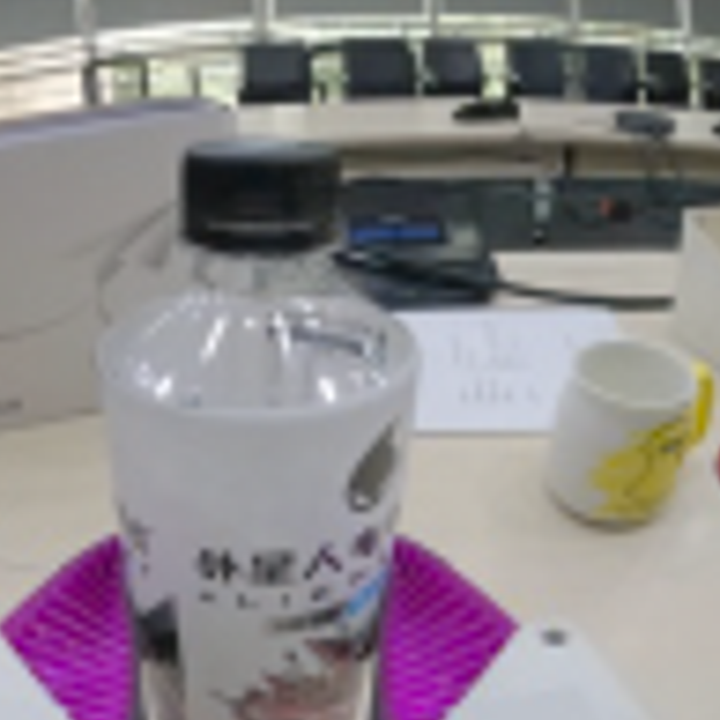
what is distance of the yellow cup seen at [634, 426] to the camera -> 33.1 cm
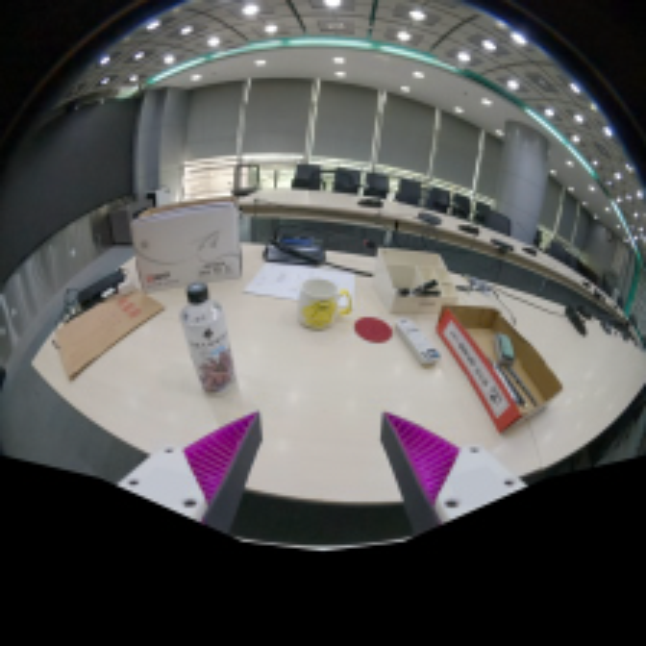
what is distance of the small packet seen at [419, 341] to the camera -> 54.3 cm
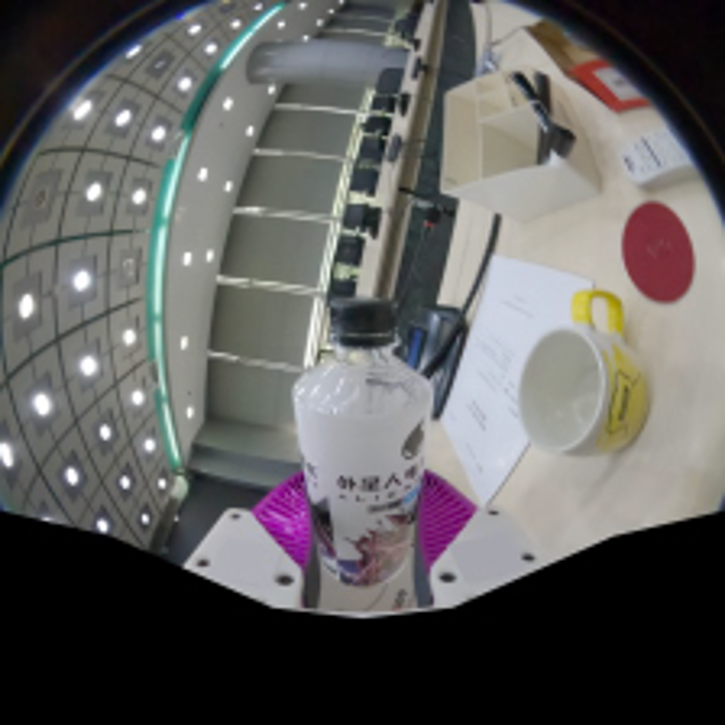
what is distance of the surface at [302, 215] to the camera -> 449.5 cm
